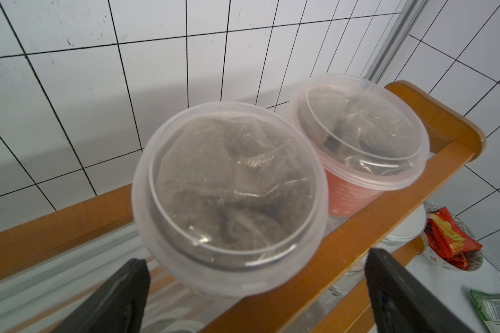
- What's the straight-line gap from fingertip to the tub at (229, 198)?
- 3 cm
